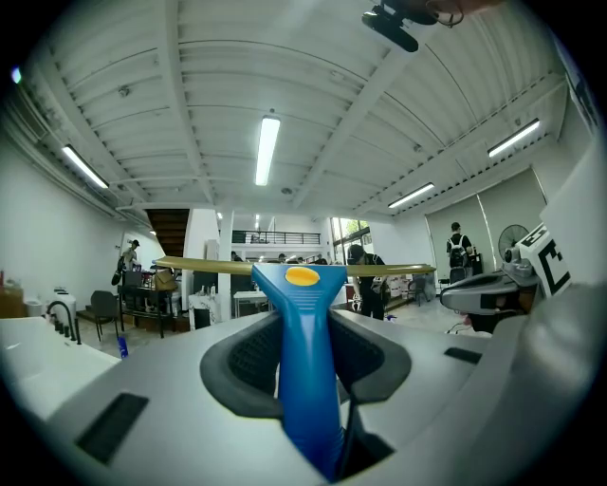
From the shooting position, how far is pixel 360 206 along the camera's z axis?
4.167 meters

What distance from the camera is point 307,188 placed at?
9.348ft

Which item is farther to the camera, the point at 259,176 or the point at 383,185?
the point at 383,185

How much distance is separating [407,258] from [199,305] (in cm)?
614.0

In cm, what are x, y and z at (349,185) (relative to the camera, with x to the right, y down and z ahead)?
(110.3, -128.5, 312.7)

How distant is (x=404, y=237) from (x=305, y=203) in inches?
151.09

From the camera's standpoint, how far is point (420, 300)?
3424mm

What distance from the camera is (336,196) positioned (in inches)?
143.05

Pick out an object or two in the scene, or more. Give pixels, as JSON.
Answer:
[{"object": "handle", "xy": [306, 361]}, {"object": "blade", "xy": [189, 266]}]

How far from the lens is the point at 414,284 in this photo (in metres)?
3.658

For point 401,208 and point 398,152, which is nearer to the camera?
point 398,152

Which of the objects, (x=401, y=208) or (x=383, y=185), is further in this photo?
(x=401, y=208)

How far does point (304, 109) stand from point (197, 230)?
12.086ft

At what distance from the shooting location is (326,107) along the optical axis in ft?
4.517

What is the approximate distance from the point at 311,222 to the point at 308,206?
2.626 m

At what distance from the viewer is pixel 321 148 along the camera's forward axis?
6.760 feet

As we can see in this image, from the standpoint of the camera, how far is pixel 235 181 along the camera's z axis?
2701mm

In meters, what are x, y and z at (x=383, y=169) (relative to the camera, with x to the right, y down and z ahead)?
(1.667, -1.460, 2.531)
